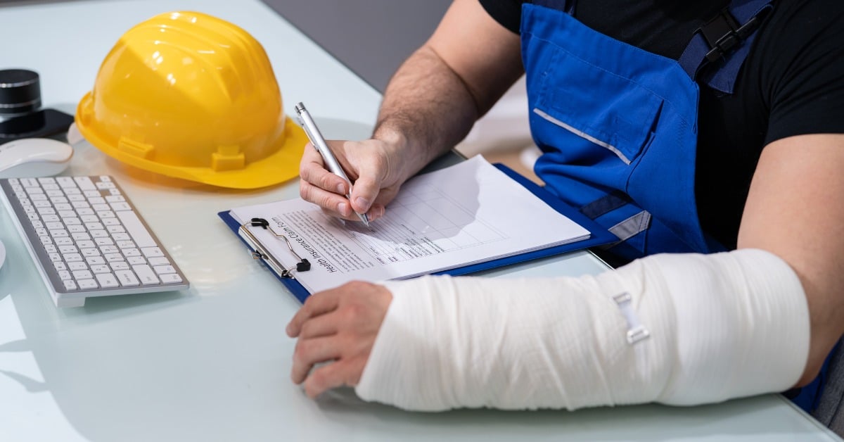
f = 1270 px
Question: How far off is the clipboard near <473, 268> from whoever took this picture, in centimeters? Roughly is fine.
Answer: The clipboard near <473, 268> sits about 115 cm away.

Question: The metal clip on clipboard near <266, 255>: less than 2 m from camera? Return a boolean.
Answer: true

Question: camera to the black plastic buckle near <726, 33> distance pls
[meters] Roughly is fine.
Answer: Maybe 1.21 m.

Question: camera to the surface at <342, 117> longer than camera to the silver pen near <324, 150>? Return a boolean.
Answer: true

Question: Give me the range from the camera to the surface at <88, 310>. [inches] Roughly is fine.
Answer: It's roughly 43 in from the lens.

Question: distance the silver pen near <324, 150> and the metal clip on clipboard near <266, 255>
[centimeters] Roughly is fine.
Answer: Just about 13 cm.

